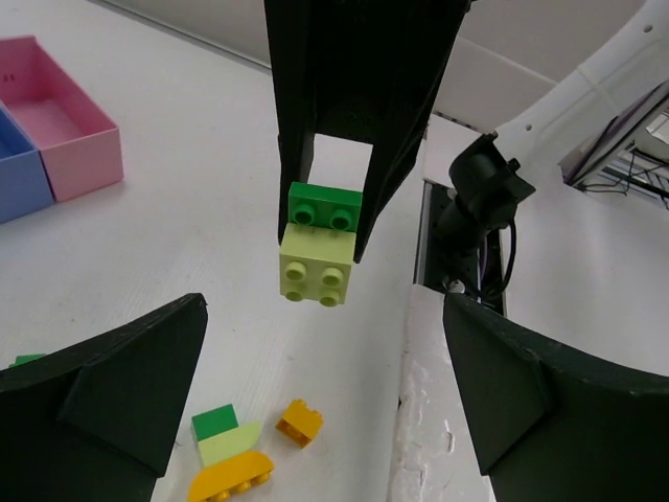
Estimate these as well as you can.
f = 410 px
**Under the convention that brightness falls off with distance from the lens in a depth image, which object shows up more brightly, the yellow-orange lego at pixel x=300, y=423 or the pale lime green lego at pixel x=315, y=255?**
the pale lime green lego

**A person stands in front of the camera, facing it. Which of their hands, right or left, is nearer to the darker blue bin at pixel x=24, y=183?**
right

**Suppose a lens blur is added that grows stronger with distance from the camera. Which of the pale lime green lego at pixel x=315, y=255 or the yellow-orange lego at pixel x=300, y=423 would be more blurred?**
the yellow-orange lego

